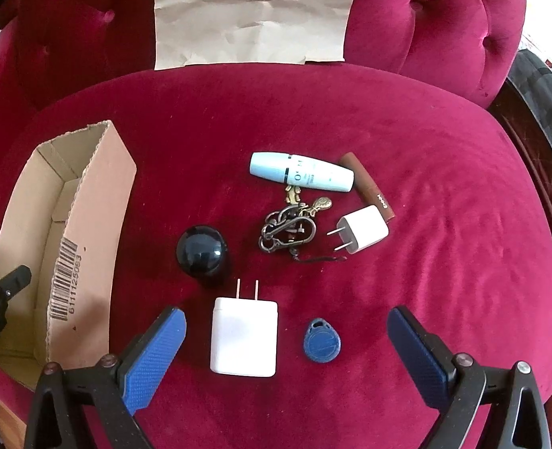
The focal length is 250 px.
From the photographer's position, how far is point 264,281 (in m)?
0.18

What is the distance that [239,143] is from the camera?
0.783 feet

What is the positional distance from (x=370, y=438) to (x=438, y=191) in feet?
0.83

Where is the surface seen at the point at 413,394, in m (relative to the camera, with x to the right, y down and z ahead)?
(0.112, 0.139, 0.143)

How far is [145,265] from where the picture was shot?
18.3 centimetres

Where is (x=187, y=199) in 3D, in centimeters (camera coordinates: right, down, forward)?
(-7.9, -2.3, 21.0)

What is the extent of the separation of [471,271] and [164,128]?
14.57 inches

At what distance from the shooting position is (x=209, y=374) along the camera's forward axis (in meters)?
0.15

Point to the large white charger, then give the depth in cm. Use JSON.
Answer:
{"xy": [244, 337], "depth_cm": 14.4}

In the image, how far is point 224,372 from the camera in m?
0.14

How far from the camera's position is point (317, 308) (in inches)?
6.92

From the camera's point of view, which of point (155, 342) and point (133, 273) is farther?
point (133, 273)

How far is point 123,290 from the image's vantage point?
0.567ft

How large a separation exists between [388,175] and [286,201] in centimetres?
11.2

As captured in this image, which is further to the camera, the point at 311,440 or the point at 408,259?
the point at 408,259

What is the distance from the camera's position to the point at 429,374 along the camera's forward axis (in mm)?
63

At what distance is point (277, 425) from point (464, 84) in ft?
2.01

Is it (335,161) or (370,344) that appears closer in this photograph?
(370,344)
